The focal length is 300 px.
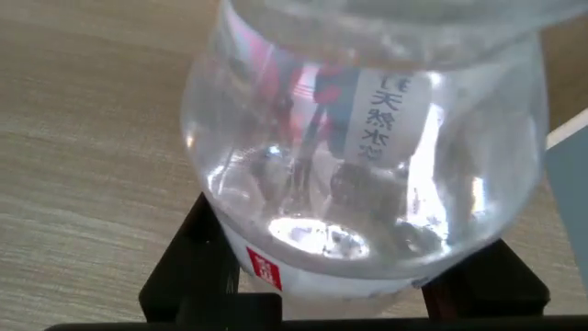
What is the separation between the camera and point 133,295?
0.170m

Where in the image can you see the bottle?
[368, 157]
